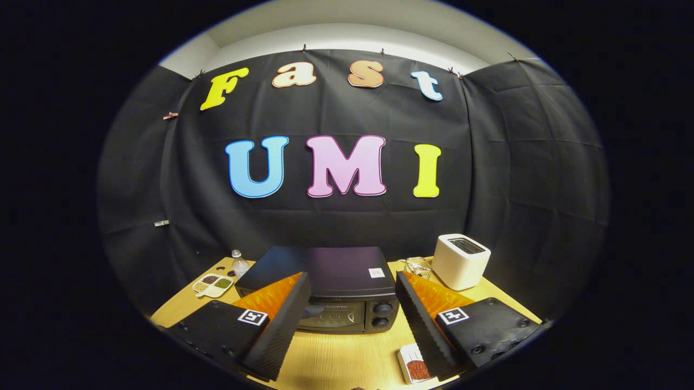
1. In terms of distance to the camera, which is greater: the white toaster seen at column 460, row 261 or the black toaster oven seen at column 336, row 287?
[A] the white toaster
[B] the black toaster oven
[A] the white toaster
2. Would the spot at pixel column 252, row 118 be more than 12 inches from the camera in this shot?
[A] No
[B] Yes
[B] Yes
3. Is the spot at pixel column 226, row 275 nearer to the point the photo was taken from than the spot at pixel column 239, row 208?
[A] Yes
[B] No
[A] Yes
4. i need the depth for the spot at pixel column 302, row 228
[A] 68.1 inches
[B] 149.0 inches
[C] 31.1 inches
[C] 31.1 inches
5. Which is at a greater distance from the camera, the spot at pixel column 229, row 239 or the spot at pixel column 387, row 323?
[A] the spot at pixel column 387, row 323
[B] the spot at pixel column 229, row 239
[B] the spot at pixel column 229, row 239
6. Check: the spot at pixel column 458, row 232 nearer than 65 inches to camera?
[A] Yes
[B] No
[A] Yes
